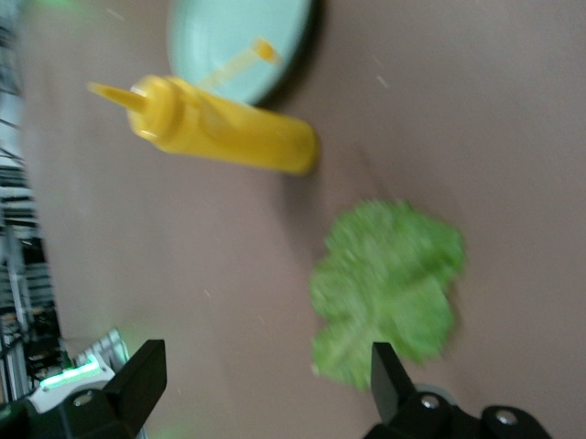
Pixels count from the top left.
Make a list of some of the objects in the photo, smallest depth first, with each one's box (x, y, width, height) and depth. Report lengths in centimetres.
1. yellow squeeze bottle: [90, 76, 229, 99]; 20.7 cm
2. green lettuce leaf: [309, 201, 156, 189]; 26.2 cm
3. light blue plate: [168, 0, 145, 104]; 40.1 cm

